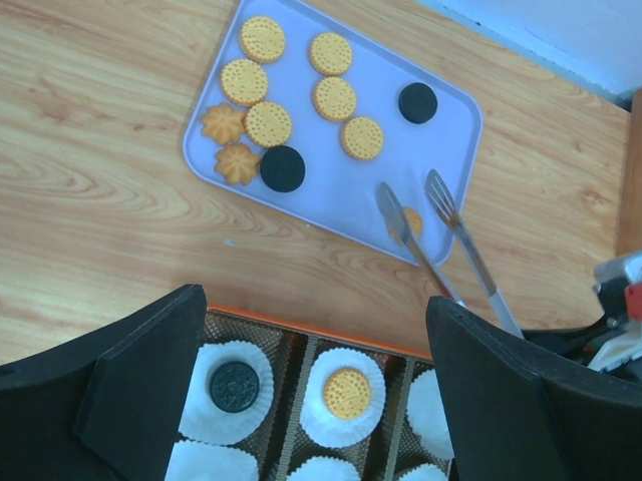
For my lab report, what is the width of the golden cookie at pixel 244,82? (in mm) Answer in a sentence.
In reality, the golden cookie at pixel 244,82 is 46 mm wide.
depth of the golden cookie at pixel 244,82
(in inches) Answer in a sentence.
The golden cookie at pixel 244,82 lies at roughly 16.9 in from the camera.
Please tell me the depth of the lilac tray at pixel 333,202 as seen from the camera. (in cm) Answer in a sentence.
The distance from the camera to the lilac tray at pixel 333,202 is 45.8 cm.
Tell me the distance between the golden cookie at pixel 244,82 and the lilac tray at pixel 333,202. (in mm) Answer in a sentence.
The direct distance between the golden cookie at pixel 244,82 and the lilac tray at pixel 333,202 works out to 150 mm.
